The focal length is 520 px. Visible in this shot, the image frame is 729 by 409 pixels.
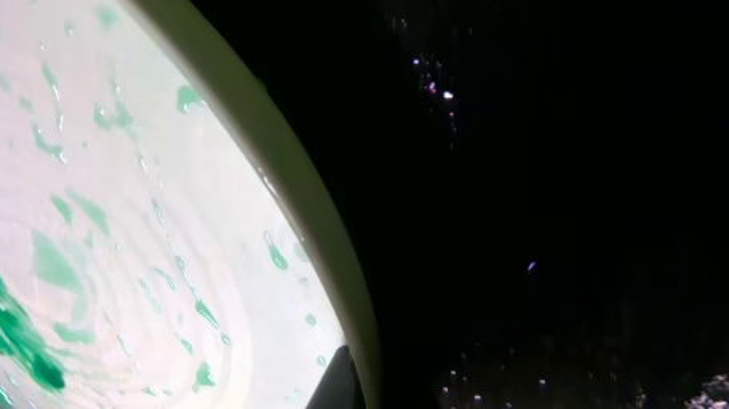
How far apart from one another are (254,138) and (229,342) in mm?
53

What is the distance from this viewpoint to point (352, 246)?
9.6 cm

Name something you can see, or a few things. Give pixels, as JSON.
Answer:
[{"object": "smeared plate", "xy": [53, 232]}, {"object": "tray", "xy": [611, 150]}]

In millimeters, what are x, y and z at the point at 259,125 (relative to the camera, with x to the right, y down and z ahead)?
(-18, -14, 89)

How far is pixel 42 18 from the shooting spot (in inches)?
3.74

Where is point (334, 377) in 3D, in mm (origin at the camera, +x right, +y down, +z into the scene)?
(-5, 26, 79)

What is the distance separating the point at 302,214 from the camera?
9.2cm

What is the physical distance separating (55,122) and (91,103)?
13mm

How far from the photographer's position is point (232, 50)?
3.45 inches

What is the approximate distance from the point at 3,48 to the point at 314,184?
0.069 meters

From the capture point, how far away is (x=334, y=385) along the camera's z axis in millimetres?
77

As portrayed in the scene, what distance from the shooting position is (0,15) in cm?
9.8

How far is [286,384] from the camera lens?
4.60 inches

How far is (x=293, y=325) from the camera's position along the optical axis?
0.107m
